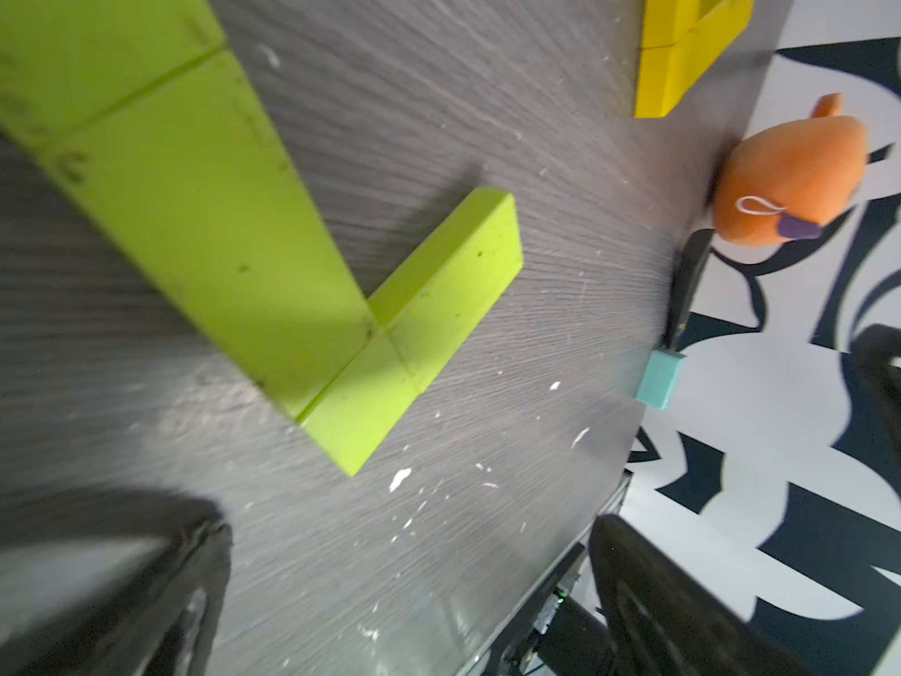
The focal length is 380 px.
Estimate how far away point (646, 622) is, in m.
0.079
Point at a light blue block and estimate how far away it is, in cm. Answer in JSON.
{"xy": [661, 369], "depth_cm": 44.2}
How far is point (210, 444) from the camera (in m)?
0.087
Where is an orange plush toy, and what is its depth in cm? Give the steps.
Position in the image: (793, 172)
Edges: (763, 131), (820, 233)
Size in pixels = sqrt((820 - 763)^2 + (233 - 131)^2) = 117 px
Actual size ≈ 10.4 cm
Depth = focal length * actual size / size in pixels = 380 * 10.4 / 117 = 33.8 cm
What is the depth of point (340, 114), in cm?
8.4
